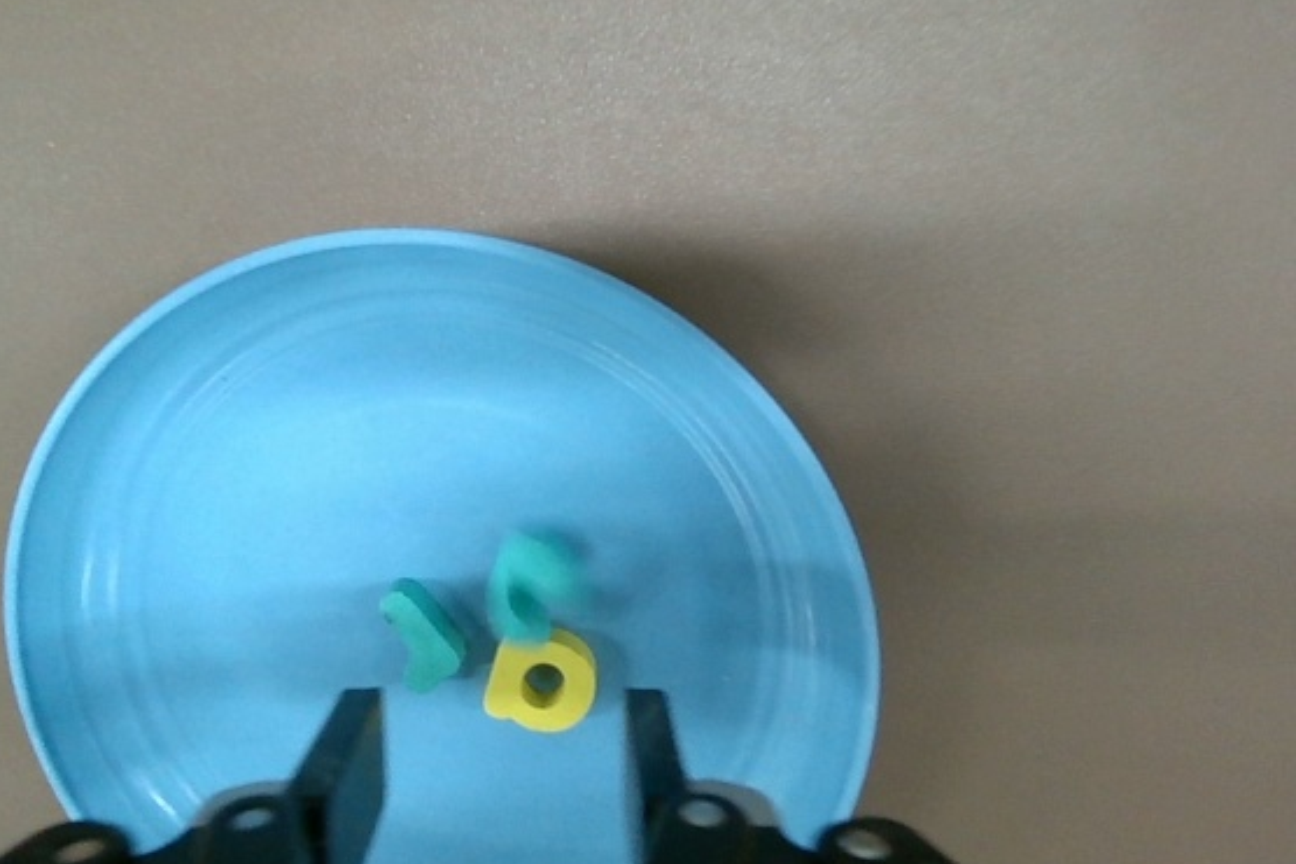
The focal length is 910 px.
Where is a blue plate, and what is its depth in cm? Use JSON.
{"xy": [341, 415], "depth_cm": 21.0}
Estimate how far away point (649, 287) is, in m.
0.203
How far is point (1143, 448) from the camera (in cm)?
19.9
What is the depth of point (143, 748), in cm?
22.5
